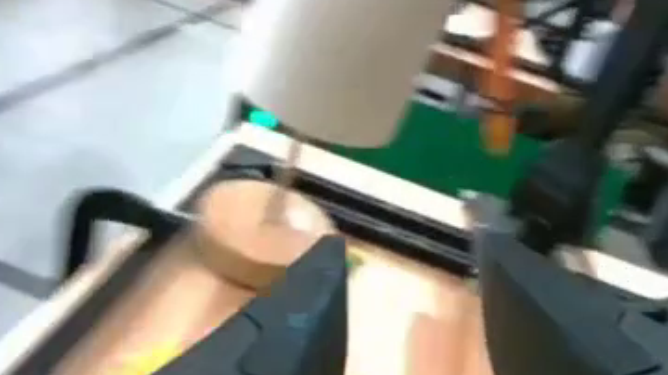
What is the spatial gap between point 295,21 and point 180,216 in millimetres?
250

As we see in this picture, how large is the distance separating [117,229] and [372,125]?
0.882 feet

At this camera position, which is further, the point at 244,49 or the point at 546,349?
the point at 244,49

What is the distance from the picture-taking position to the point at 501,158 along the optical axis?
1.626 metres

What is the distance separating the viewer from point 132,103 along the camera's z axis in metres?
2.746

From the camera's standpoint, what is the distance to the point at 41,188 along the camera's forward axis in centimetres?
204.6

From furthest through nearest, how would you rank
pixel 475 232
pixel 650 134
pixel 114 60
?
pixel 114 60
pixel 650 134
pixel 475 232

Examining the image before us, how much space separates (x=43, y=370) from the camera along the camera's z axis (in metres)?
0.434

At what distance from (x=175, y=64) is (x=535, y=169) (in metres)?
2.895

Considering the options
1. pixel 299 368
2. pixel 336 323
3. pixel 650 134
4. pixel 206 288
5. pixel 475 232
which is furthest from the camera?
pixel 650 134

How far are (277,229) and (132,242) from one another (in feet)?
0.450

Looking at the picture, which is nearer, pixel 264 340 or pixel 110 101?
pixel 264 340

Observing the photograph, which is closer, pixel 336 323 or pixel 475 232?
pixel 336 323

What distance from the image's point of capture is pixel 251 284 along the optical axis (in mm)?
577

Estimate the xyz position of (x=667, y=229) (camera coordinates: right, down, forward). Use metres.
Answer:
(1.056, 0.132, 1.852)

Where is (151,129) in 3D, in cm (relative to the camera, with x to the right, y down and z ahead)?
(-77.6, -25.2, 259.3)

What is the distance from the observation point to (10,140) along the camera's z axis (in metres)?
2.232

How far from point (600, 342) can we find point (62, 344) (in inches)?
18.22

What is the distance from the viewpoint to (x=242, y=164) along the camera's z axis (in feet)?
2.399

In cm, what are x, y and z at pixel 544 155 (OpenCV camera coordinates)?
(23.1, -3.6, 64.7)

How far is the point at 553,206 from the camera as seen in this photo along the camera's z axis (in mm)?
627

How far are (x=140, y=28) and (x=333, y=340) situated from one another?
12.446 feet

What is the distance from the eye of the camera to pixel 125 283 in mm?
529
